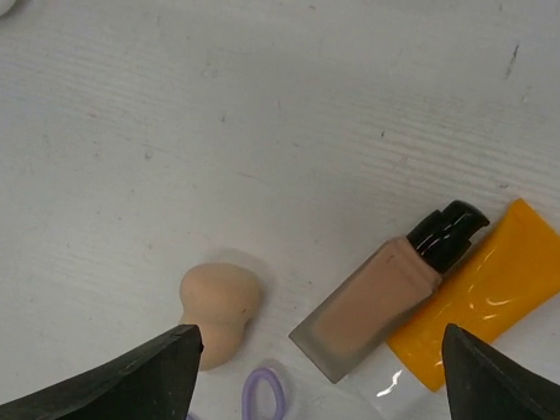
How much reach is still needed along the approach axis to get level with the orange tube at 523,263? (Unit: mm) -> That'd be 59 mm.
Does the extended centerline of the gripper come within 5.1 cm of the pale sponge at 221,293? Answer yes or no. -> No
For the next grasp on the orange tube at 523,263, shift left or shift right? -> Pretty sure it's right.
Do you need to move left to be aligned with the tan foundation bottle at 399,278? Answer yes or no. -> No
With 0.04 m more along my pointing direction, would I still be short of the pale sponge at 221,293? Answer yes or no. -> Yes
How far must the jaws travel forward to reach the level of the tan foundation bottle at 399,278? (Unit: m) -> About 0.052 m.
